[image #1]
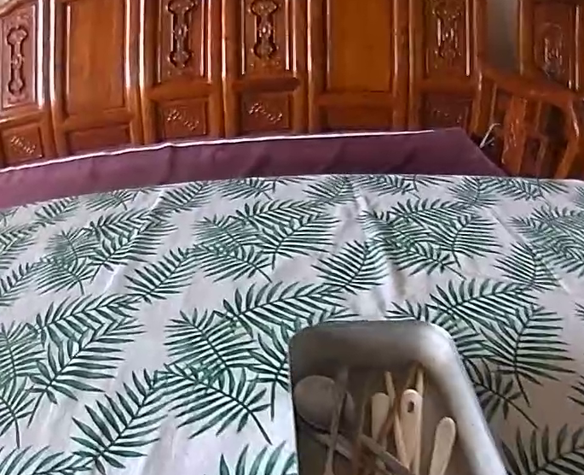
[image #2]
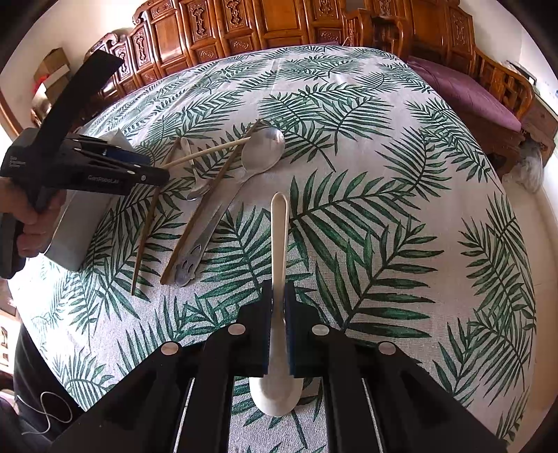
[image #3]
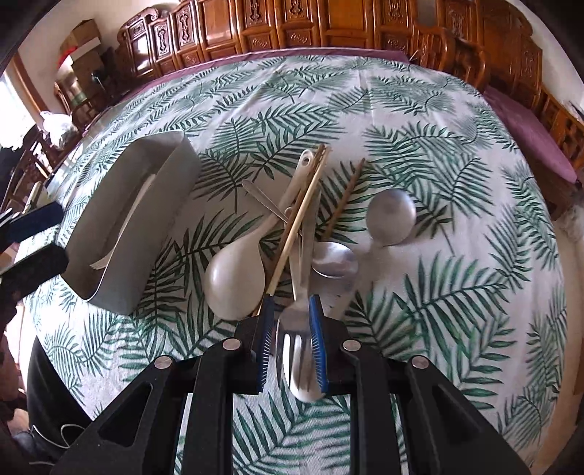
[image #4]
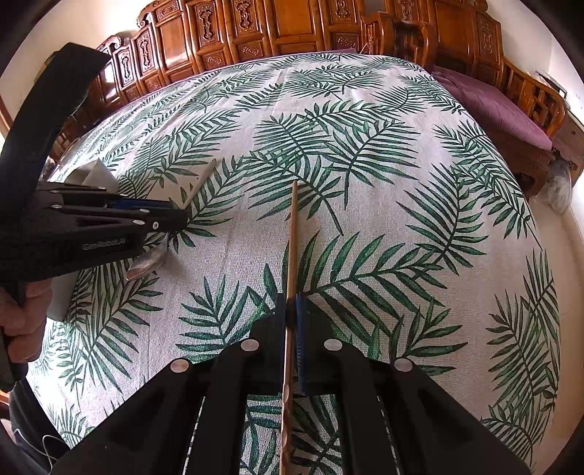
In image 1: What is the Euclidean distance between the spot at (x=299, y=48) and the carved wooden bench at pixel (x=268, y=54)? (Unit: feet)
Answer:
Straight line: 0.3 ft.
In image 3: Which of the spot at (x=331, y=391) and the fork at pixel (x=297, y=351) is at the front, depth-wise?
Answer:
The spot at (x=331, y=391), by the look of it.
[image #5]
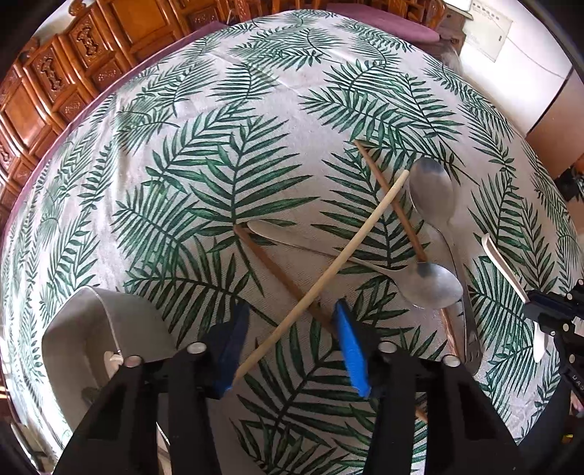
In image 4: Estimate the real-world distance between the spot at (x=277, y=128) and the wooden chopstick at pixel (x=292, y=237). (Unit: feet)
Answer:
That's roughly 0.5 ft.
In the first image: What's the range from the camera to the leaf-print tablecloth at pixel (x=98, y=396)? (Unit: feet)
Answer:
The camera is 1.3 ft from the leaf-print tablecloth at pixel (x=98, y=396).
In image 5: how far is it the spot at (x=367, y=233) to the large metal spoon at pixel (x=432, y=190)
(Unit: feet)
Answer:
It comes to 0.2 ft.
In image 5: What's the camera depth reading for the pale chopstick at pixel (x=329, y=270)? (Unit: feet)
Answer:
It's 0.4 ft away.
